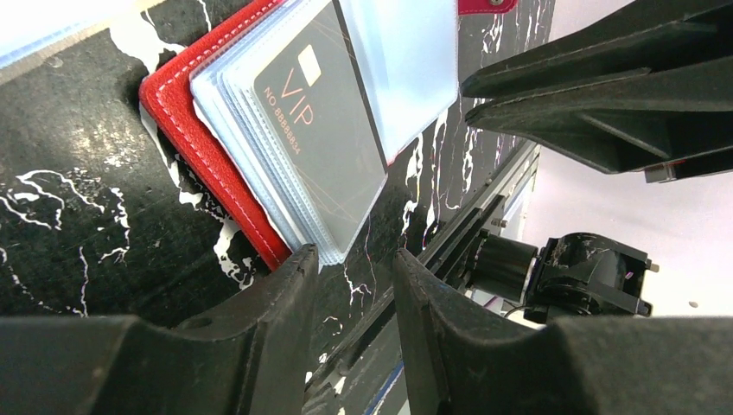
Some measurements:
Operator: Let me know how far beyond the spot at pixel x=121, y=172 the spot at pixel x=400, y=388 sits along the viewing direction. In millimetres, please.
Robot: 232 millimeters
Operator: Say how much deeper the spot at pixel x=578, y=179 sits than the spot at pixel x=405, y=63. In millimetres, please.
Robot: 417 millimeters
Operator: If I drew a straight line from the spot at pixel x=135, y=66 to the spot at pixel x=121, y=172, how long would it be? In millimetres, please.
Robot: 27 millimeters
